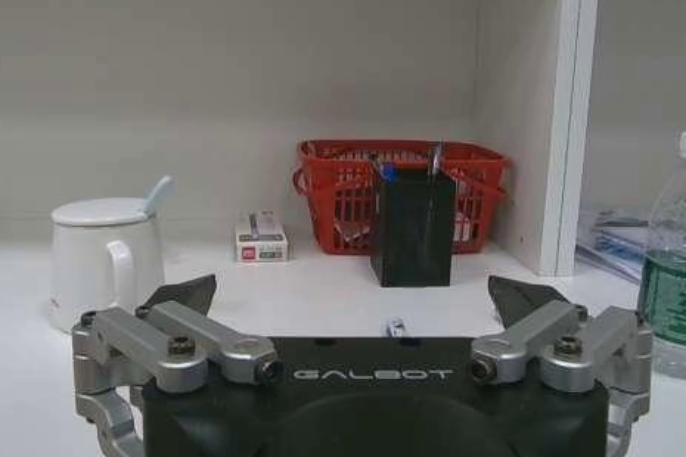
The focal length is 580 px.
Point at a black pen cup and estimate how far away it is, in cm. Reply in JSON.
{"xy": [413, 227], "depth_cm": 56.6}
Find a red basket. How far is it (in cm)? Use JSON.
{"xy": [344, 208], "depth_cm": 65.1}
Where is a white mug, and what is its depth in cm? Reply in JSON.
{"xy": [104, 261], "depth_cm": 44.2}
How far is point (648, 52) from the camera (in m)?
0.829
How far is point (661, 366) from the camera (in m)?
0.416
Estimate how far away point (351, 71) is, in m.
0.795
